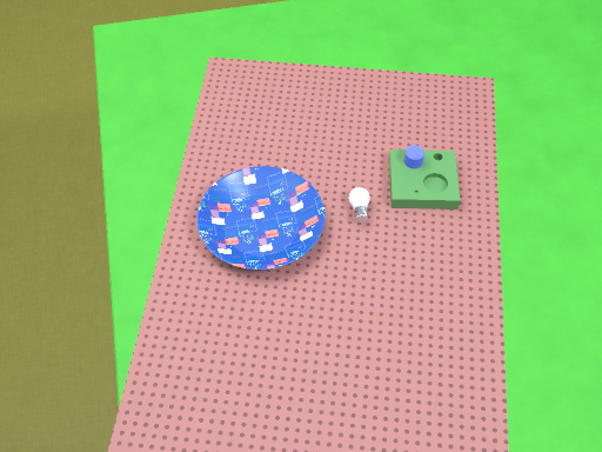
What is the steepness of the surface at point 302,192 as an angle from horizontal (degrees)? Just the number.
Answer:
33
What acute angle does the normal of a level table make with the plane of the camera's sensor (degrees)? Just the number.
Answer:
54
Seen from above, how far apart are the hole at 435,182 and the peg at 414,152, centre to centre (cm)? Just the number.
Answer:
4.6
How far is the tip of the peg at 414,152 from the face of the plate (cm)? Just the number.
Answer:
1.9
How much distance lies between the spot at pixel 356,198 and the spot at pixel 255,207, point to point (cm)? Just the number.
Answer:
13.6
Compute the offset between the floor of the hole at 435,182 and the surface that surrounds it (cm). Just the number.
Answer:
0.8
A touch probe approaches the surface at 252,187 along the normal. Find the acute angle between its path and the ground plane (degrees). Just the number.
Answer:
59
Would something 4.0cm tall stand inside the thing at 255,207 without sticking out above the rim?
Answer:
No.
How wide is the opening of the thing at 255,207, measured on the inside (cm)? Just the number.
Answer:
16.2
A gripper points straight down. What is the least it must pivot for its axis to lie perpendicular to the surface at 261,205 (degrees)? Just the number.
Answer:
0
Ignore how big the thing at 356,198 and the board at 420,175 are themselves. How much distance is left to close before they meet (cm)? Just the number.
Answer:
2.9
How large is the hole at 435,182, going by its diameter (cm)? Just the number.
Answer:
3.3
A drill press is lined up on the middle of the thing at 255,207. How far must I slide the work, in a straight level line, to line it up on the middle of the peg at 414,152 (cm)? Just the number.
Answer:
22.7
